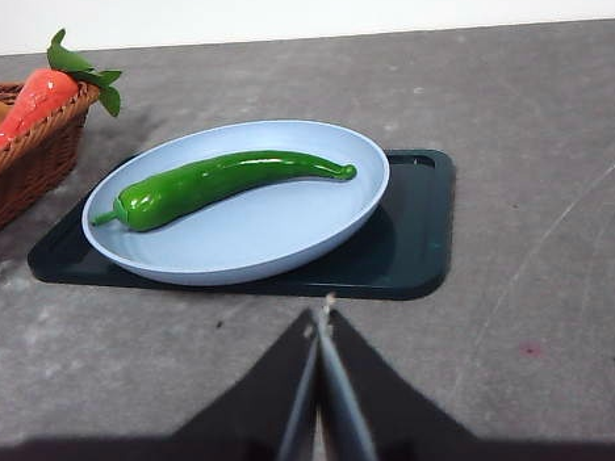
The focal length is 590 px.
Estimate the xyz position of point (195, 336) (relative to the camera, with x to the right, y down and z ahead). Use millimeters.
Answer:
(-60, 56, 318)

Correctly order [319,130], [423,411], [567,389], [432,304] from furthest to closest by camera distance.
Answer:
[319,130]
[432,304]
[567,389]
[423,411]

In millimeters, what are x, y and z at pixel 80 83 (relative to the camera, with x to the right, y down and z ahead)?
(-186, -121, 488)

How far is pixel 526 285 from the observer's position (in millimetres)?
315

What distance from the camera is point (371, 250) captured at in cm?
35.2

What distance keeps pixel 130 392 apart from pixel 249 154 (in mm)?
188

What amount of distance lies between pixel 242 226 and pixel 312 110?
0.196 meters

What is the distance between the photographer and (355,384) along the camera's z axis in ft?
0.309

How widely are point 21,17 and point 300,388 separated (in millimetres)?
853

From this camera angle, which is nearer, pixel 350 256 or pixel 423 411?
pixel 423 411

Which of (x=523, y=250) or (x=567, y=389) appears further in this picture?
(x=523, y=250)

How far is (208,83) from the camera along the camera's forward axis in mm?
643

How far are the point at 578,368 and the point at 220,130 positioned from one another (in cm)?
30.3

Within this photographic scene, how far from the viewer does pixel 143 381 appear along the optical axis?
29.7cm

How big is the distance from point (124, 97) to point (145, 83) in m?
0.045

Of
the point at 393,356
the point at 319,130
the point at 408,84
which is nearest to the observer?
the point at 393,356

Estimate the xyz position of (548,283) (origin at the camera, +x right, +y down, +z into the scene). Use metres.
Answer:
(0.128, 0.028, 0.314)

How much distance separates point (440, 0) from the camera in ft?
2.209

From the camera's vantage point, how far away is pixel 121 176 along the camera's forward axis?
0.419 metres

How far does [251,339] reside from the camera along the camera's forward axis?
311 mm

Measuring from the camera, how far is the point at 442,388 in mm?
268

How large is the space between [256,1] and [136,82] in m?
0.178

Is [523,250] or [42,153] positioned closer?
[523,250]
